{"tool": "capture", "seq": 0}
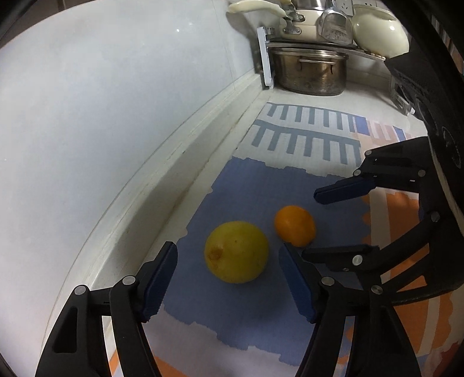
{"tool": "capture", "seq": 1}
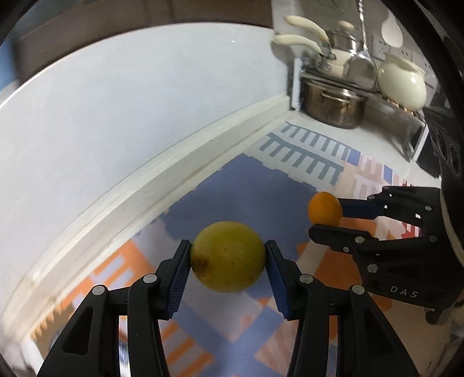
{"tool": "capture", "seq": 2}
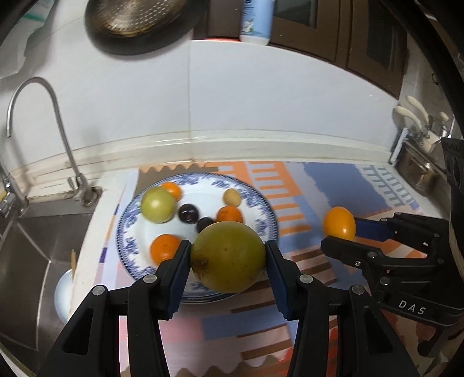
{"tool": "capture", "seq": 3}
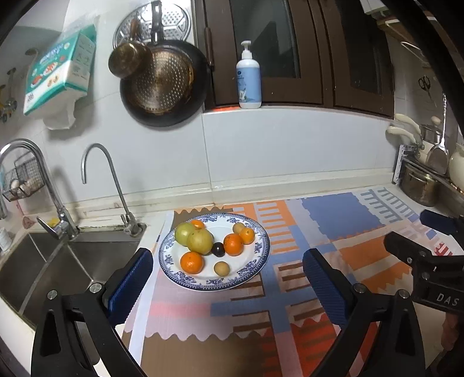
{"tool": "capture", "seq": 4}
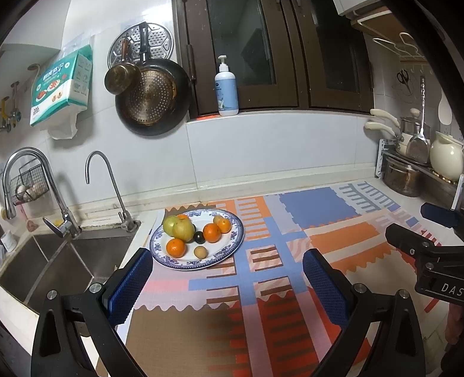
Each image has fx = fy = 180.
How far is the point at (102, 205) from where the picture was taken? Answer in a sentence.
The depth of the point at (102, 205) is 538 millimeters.
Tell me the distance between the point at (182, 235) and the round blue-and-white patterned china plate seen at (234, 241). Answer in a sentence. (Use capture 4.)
The straight-line distance between the point at (182, 235) and the round blue-and-white patterned china plate seen at (234, 241) is 110 millimeters.
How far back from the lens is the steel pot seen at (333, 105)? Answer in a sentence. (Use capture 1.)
The photo places the steel pot seen at (333, 105) at a depth of 385 millimeters.
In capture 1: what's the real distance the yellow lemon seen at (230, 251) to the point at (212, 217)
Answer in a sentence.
The estimated distance from the point at (212, 217) to the yellow lemon seen at (230, 251) is 147 millimeters.
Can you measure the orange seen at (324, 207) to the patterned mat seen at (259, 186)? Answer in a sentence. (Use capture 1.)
The vector from the orange seen at (324, 207) to the patterned mat seen at (259, 186) has a length of 142 millimeters.
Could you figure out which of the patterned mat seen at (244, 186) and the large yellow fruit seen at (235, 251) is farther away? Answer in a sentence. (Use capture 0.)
Of the patterned mat seen at (244, 186) and the large yellow fruit seen at (235, 251), the one farther from the camera is the patterned mat.
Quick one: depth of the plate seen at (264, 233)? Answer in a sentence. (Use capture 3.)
Seen from the camera, the plate seen at (264, 233) lies at a depth of 360 millimeters.
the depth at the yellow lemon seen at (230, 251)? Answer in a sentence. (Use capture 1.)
The estimated depth of the yellow lemon seen at (230, 251) from the camera is 97 millimeters.
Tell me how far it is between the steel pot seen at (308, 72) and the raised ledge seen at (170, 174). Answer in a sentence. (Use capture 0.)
The distance of the steel pot seen at (308, 72) from the raised ledge seen at (170, 174) is about 359 millimeters.
